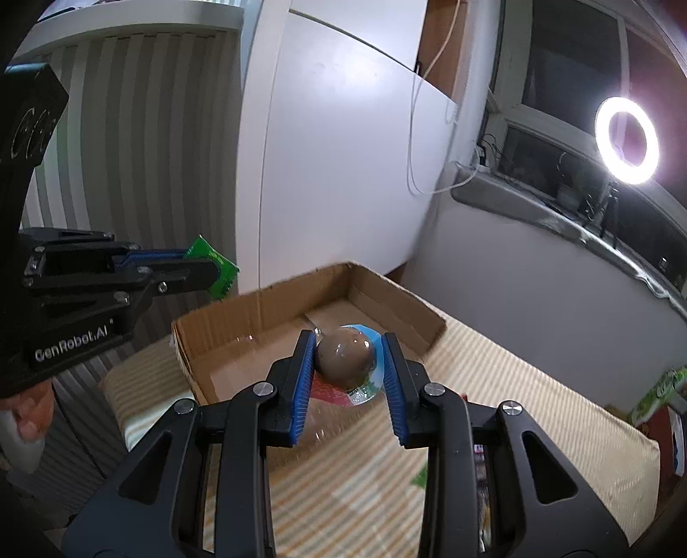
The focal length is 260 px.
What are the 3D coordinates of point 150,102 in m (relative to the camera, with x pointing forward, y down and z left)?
(0.222, -0.222, 0.253)

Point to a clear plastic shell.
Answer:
[345,356]

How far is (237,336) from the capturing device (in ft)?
0.919

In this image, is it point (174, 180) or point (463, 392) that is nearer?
point (463, 392)

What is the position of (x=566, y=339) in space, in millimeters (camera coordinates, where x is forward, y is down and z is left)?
(590, 211, -695)

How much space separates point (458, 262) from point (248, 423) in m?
0.817

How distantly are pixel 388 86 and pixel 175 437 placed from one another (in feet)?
1.632

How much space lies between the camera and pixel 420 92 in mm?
443

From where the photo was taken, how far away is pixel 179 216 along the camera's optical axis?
13.52 inches

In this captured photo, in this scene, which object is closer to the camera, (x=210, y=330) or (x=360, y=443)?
(x=360, y=443)

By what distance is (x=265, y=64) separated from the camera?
203mm

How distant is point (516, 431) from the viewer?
52 millimetres

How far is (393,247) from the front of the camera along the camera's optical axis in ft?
2.298

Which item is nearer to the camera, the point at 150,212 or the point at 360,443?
the point at 360,443

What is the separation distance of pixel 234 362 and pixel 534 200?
78.8 cm

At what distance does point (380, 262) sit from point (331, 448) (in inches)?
20.70

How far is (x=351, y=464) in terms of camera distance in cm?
18.9

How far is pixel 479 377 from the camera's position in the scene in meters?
0.297
